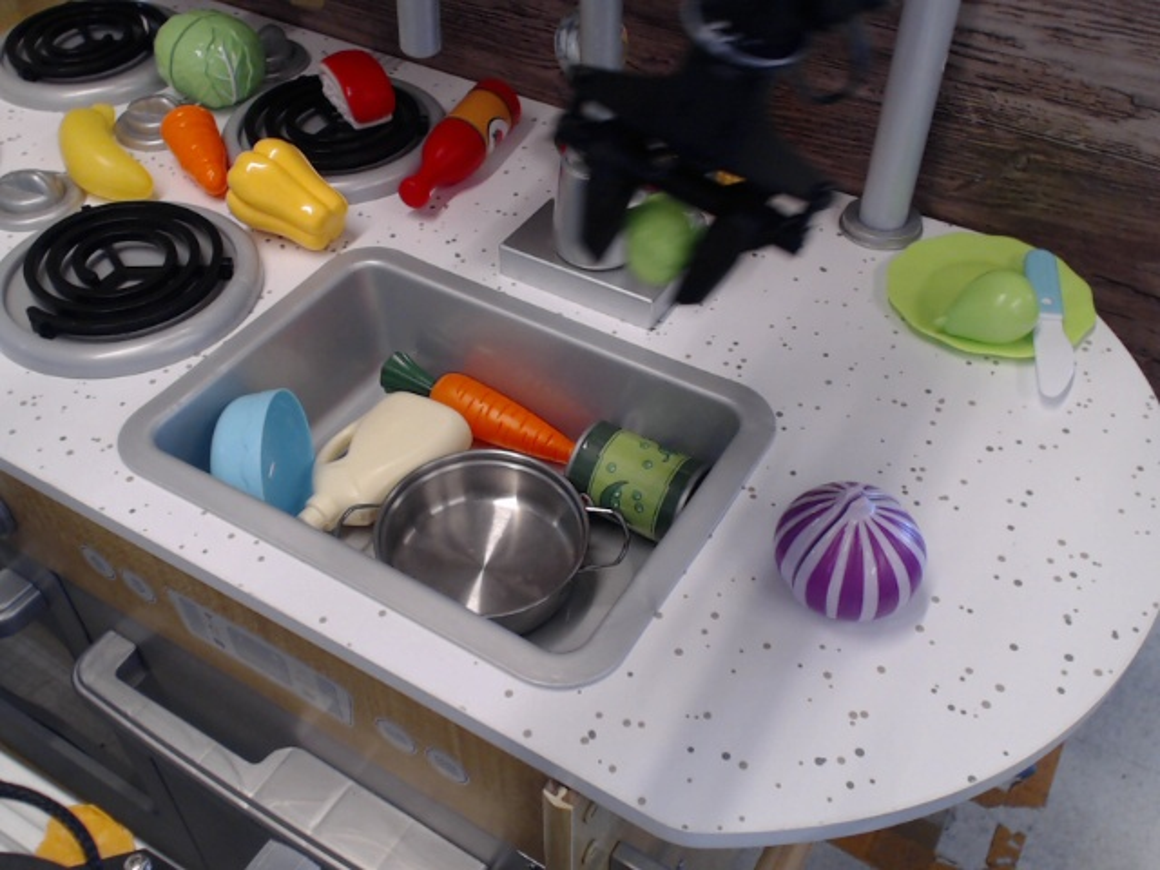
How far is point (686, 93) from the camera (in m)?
0.361
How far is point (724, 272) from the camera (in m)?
0.405
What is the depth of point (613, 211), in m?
0.405
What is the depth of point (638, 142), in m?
0.404
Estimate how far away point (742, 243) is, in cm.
39.1
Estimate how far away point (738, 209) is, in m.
0.390
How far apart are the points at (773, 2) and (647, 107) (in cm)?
7.3
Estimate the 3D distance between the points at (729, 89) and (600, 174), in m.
0.061
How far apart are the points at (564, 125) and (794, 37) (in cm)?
9.3
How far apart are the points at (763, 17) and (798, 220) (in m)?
0.081
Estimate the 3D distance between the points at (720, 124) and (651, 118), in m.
0.031
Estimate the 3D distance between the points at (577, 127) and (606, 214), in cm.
3.3
